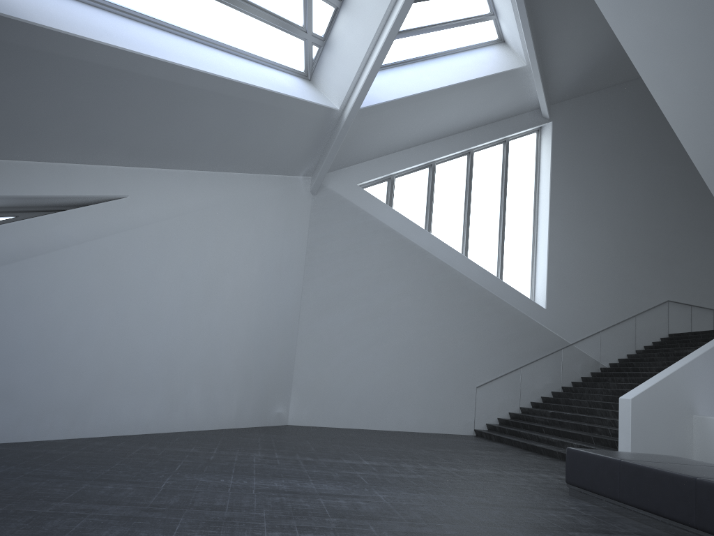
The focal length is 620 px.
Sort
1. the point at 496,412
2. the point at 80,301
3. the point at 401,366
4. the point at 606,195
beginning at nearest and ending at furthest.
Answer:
the point at 80,301 < the point at 401,366 < the point at 496,412 < the point at 606,195

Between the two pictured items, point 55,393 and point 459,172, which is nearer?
point 55,393

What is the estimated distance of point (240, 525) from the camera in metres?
4.67

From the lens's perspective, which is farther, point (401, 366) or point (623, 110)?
point (623, 110)

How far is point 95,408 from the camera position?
29.5 ft

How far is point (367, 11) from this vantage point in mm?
12218

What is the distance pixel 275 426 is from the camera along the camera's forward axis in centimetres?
1375

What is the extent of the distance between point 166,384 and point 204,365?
3.45ft

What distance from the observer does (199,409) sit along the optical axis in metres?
11.3

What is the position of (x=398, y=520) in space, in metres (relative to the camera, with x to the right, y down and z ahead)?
(0.36, 2.17, 5.33)

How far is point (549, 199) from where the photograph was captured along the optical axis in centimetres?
1876

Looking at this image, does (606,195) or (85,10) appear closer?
(85,10)

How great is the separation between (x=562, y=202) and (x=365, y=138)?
7197mm

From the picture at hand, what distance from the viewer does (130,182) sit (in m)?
9.82

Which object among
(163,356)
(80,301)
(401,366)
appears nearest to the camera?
(80,301)

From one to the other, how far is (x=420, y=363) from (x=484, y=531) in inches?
429

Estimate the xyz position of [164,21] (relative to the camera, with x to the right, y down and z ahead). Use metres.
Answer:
(-2.98, -3.80, 9.57)

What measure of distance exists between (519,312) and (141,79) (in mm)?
12494

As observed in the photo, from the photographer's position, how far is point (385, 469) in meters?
8.42

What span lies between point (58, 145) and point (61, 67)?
4.25ft

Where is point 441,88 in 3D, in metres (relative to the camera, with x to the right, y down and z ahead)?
(2.09, -4.42, 15.23)

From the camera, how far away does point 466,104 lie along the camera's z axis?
16.5m

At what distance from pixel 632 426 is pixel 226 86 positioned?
8.58 m
